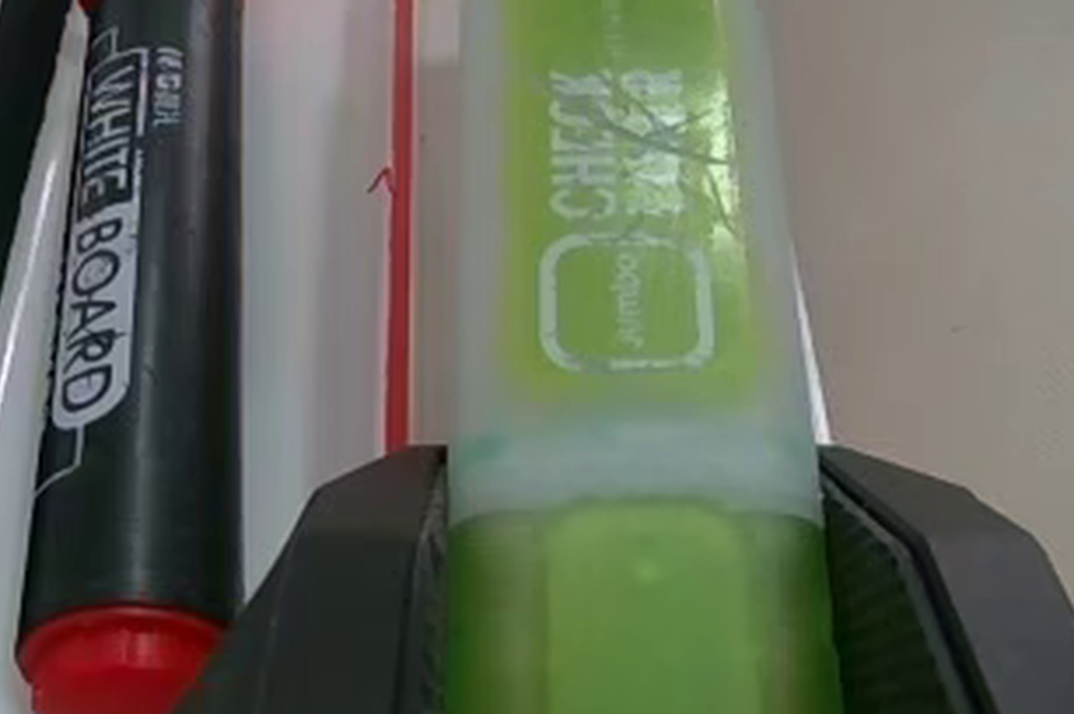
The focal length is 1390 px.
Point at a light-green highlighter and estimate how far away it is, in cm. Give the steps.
Location: (620, 369)
Edge pixels: (456, 434), (813, 434)
Size in pixels = 813 - 456 = 357 px
Physical size ~ 2.4 cm
Distance = focal length * physical size / size in pixels = 1390 * 2.4 / 357 = 9.3 cm
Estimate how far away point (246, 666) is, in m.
0.070
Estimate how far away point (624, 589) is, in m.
0.085
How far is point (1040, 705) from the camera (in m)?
0.066
